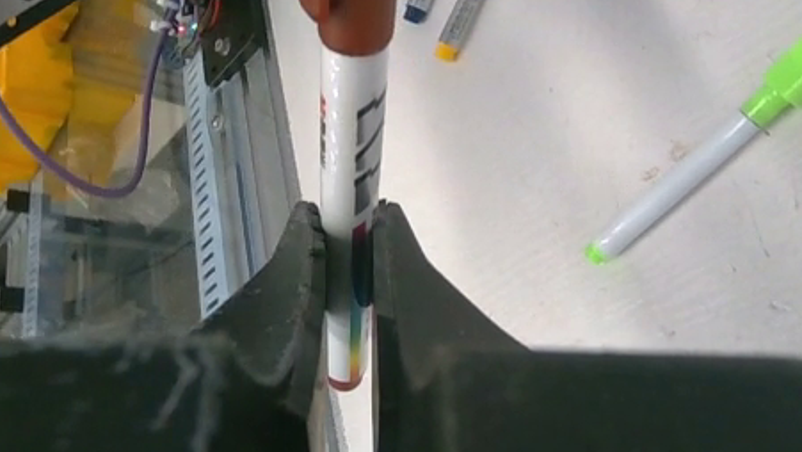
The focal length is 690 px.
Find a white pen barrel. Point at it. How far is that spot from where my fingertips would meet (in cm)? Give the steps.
Where the fingertips would meet: pixel (353, 217), depth ≈ 14.9 cm
White pen barrel: pixel (719, 148), depth ≈ 22.4 cm
Forward = object depth − fingertip depth = 22.4 − 14.9 = 7.5 cm
Right of the fingertips ≈ 11.8 cm
Down from the fingertips ≈ -1.3 cm
Straight-line distance = √(forward² + right² + down²) = √(7.5² + 11.8² + (-1.3)²) = 14.0 cm
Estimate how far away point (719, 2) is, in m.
0.24
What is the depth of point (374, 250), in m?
0.12
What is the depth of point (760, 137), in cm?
22.0
